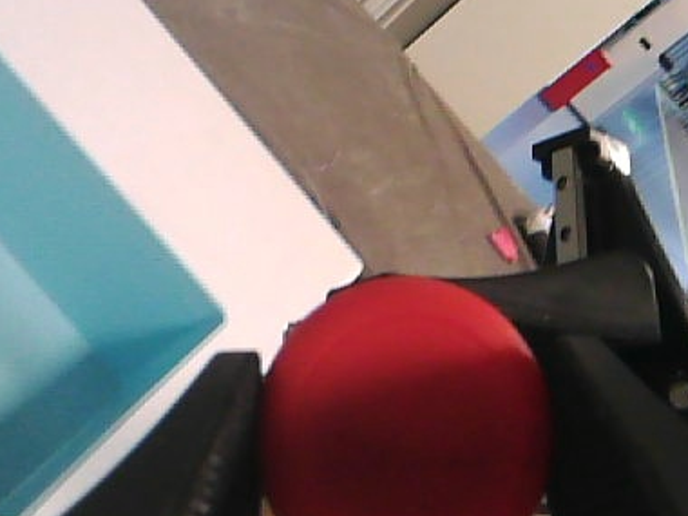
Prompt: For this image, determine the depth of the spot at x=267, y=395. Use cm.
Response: 10.8cm

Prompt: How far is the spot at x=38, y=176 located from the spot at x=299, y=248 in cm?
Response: 35.4cm

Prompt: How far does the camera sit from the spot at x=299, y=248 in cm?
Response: 92.7cm

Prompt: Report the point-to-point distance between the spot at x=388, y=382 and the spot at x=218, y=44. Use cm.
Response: 105.9cm

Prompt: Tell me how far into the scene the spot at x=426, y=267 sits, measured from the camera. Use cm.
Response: 114.0cm

